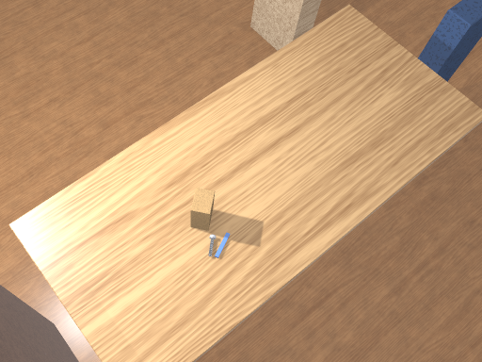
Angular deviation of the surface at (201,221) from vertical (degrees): 0
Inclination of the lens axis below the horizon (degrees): 62
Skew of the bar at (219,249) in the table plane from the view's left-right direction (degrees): 66
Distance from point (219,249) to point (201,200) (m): 0.134
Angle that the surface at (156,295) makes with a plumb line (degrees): 90
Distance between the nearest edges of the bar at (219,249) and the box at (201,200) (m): 0.041
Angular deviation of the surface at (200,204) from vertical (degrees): 90
